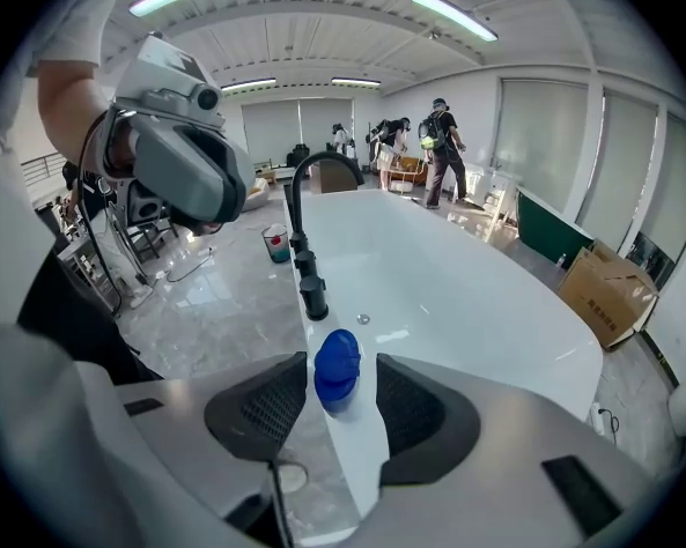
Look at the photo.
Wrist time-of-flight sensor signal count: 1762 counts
Q: Work out how far the spot at pixel x=251, y=127 is from the camera's viewpoint. Give it in metres. Roughly is fine.
A: Approx. 3.7 m
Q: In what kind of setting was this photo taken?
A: A bright indoor room with a shiny tiled floor
Q: What's the z-distance of the point @ x=274, y=243 from the camera in metres? Roughly is fine.
A: Approx. 1.4 m
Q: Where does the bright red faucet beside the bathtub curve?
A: The faucet is black, not red; it curves over the bathtub.
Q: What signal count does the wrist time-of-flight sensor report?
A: The wrist time-of-flight sensor reports a signal count of 1762 counts.
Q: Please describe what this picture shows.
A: A gripper's two dark jaws are positioned around a blue object at the edge of a white bathtub, while another handheld device is visible at the left and several people stand in the background of a bright room.
